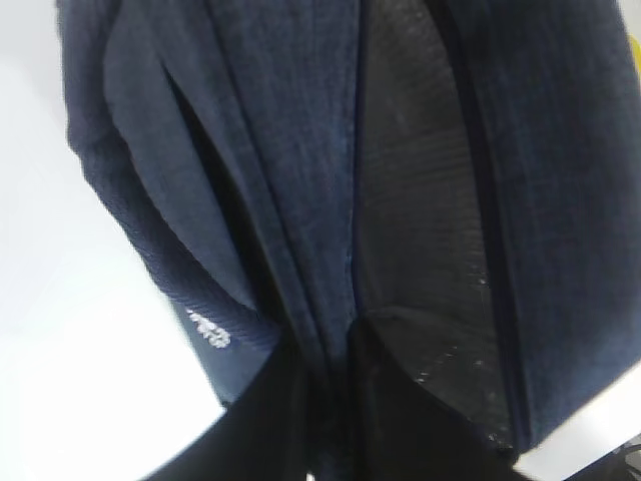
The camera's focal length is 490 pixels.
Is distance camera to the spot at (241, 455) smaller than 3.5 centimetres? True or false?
False.
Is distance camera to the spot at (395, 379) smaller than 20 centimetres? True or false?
True.
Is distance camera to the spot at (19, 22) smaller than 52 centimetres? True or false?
True.
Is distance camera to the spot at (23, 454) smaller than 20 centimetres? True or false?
False.
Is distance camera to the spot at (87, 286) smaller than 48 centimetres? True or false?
True.
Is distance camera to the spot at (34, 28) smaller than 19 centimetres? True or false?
False.
